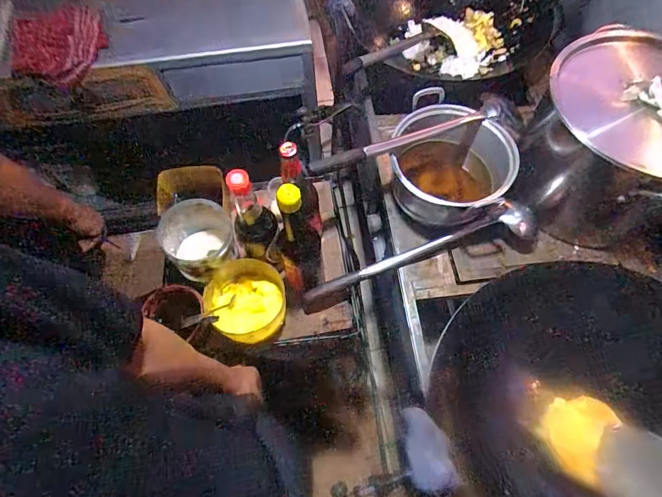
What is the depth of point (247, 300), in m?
0.69
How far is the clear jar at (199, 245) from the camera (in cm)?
74.5
